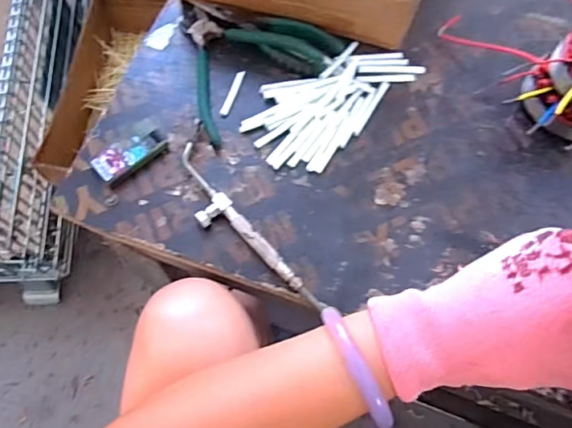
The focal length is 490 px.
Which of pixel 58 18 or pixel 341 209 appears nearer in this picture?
pixel 341 209

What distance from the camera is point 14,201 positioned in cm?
67.1

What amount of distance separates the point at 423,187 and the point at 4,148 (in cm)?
58.7

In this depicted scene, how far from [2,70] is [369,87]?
556 millimetres

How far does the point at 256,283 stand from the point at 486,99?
0.911ft

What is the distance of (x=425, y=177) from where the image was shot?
0.443 metres

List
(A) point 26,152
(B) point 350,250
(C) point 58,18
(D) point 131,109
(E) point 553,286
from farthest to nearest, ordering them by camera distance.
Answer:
(C) point 58,18
(A) point 26,152
(D) point 131,109
(B) point 350,250
(E) point 553,286

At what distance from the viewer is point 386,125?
460 millimetres

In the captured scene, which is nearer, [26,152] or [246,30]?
[246,30]

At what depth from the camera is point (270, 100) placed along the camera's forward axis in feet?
1.522

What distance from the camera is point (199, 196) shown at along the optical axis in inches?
16.75

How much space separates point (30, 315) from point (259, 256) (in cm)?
72.9

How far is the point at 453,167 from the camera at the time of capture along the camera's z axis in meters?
0.448

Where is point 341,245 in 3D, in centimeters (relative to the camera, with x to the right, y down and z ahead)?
(4.4, 2.7, 41.5)

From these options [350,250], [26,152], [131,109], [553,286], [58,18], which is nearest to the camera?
[553,286]

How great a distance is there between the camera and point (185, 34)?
48.9 cm

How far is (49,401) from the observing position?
2.903 ft

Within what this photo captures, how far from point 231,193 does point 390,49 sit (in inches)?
8.42

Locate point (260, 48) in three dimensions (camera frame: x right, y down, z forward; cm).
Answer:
(-2.7, -16.0, 47.8)

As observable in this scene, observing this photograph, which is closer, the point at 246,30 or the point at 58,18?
the point at 246,30

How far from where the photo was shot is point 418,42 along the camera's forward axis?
1.626 feet

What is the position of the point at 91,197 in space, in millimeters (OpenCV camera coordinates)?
(-173, -14, 418)

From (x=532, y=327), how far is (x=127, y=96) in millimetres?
390
